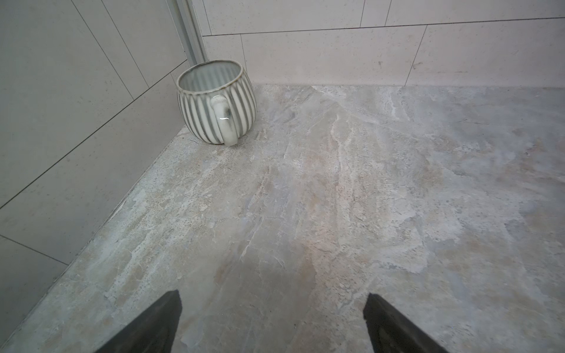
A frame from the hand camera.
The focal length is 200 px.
> Does pixel x=434, y=145 lie farther from the camera than pixel x=326, y=296? True or false?
True
> distance from camera to pixel x=224, y=285? Report lengths in centimeters. No need to be exact.
16 cm
> Which is at a greater distance from the camera, pixel x=59, y=180 or pixel x=463, y=251?
Pixel x=59, y=180
> Please compute the straight-line distance between pixel x=326, y=296 and pixel x=463, y=251. Report lengths in centimeters. No need to be exact.
12 cm
> Tell me the distance between the camera and pixel x=320, y=285. Report lengths in centimeters. No need to be exact.
16 cm
> Depth to pixel x=76, y=310, please. Report lengths in centimeters. No need to be exact.
16 cm
> how far is pixel x=224, y=285 from pixel x=434, y=145 in real life
Report lengths in centimeters. No need to be exact.
27 cm
